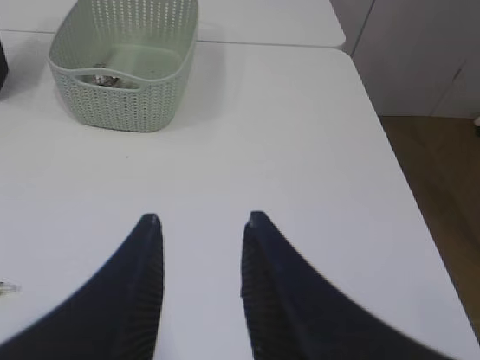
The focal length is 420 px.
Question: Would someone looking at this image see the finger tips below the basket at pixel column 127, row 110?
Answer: Yes

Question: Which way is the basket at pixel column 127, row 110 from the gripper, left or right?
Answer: Left

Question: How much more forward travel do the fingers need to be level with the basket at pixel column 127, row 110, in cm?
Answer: 34.2cm

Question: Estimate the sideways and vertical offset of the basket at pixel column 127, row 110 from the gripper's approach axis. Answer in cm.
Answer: Left 7.4cm; down 9.6cm

